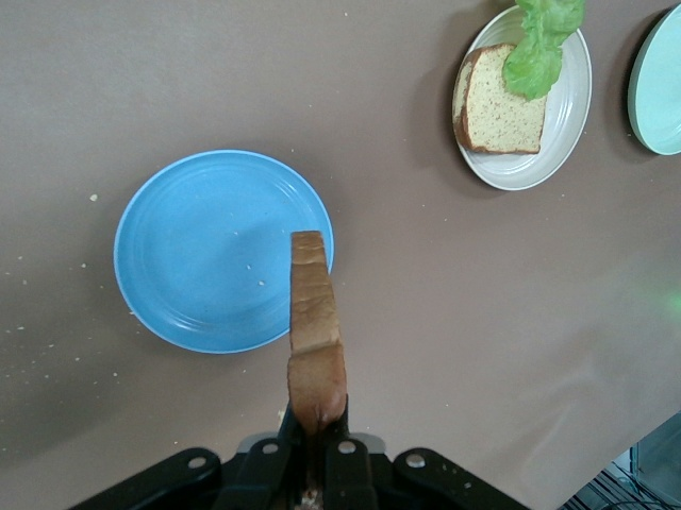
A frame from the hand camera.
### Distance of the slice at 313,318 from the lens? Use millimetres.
152 mm, roughly.

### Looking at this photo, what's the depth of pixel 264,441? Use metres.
Close to 0.119 m.

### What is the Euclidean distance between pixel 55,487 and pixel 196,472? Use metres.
Around 0.434 m.

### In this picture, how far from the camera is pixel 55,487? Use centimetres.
It's about 41.2 cm away.

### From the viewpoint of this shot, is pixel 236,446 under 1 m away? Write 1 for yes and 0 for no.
1

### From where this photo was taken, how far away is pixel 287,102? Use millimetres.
Depth: 387 mm.

